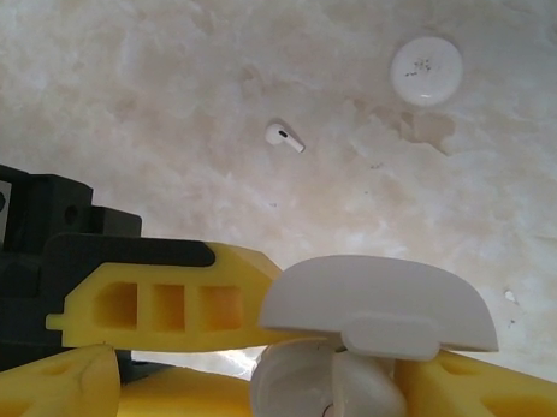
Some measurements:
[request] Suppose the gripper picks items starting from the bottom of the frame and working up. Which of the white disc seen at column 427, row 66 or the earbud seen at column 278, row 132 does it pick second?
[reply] the white disc
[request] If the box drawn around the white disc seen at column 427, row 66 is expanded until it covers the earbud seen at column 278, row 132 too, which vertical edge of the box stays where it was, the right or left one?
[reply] right
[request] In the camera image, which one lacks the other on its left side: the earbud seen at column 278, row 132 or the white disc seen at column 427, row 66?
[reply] the earbud
